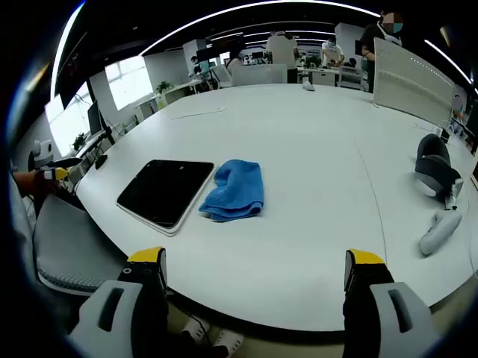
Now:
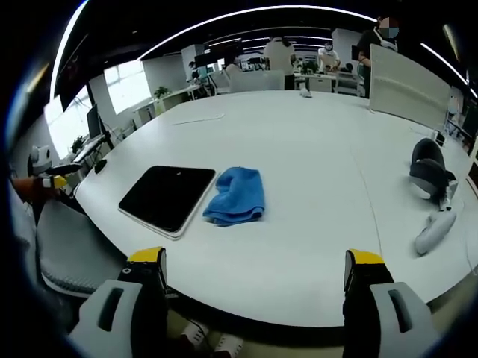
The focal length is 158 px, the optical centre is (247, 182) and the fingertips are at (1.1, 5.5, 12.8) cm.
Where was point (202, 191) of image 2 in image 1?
[199, 185]
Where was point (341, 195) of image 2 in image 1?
[344, 190]
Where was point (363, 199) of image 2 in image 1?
[367, 195]
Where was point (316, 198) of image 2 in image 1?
[318, 192]
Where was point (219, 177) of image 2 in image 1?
[218, 171]
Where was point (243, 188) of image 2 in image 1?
[242, 182]
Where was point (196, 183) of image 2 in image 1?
[194, 176]
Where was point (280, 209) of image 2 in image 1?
[280, 205]
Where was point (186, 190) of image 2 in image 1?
[183, 184]
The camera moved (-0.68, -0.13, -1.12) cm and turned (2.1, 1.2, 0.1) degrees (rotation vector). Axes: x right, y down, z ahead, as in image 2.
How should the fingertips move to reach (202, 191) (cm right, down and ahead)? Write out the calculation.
Match in image 1: (199, 185)
Lens distortion: small
Without the rotation = (199, 185) rotated by (-2.1, -1.2, -0.1) degrees = (195, 191)
Parallax in x = 195 - 202 = -7 px, too small to triangulate
Depth ~ 27.7 cm
Right of the camera ~ -8.2 cm
Down from the camera ~ 1.7 cm
Offset = (right, down, depth) - fingertips = (-8.2, 1.7, 27.7) - (1.1, 5.5, 12.8) = (-9.3, -3.8, 14.9) cm
Would the fingertips close on that exact spot? no
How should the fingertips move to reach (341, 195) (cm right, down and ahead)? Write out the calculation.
Match in image 1: (344, 190)
Lens distortion: too large to triangulate
Depth ~ 23.4 cm
Right of the camera ~ 16.0 cm
Down from the camera ~ 2.2 cm
Offset = (right, down, depth) - fingertips = (16.0, 2.2, 23.4) - (1.1, 5.5, 12.8) = (14.9, -3.3, 10.6) cm
Would the fingertips close on that exact spot? no
